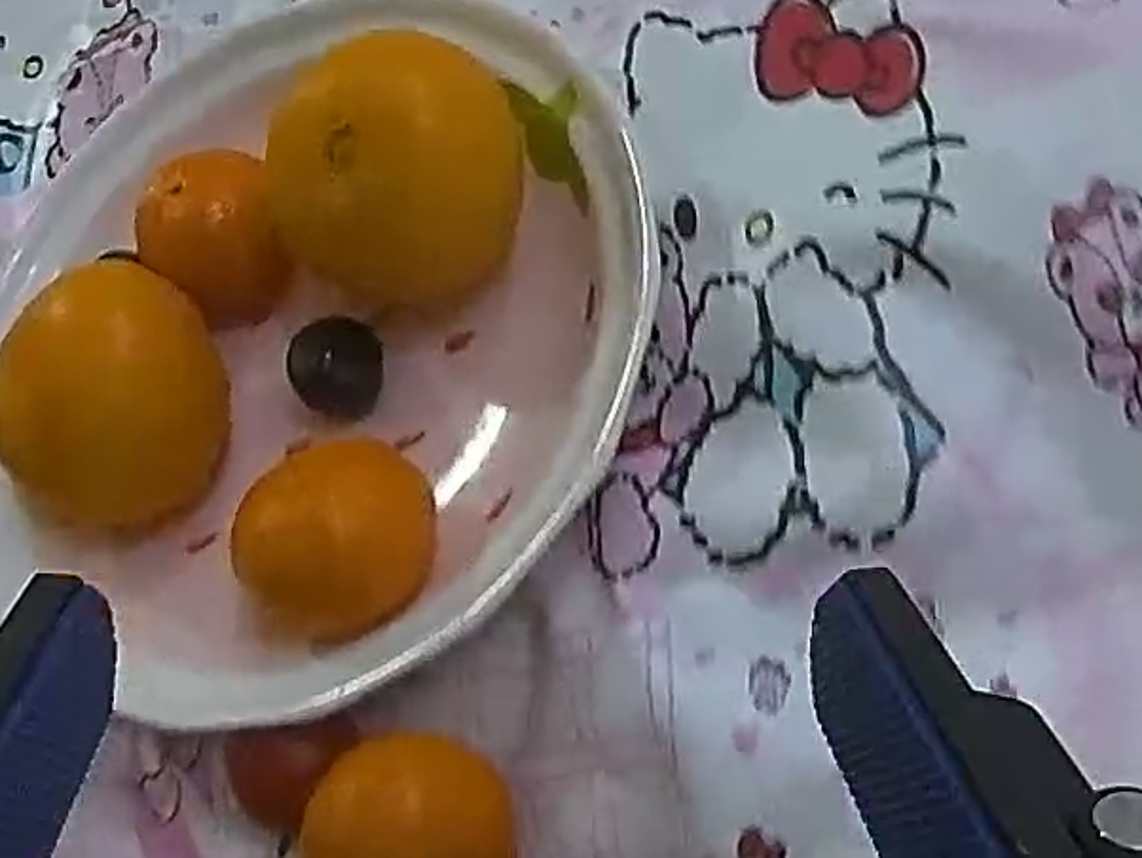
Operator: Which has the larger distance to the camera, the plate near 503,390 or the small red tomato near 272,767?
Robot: the plate
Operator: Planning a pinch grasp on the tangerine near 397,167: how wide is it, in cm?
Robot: 5.9 cm
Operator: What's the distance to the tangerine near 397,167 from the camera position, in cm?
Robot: 25.1 cm
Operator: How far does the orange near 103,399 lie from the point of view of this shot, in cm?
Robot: 25.8 cm
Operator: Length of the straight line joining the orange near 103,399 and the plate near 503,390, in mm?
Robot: 91 mm
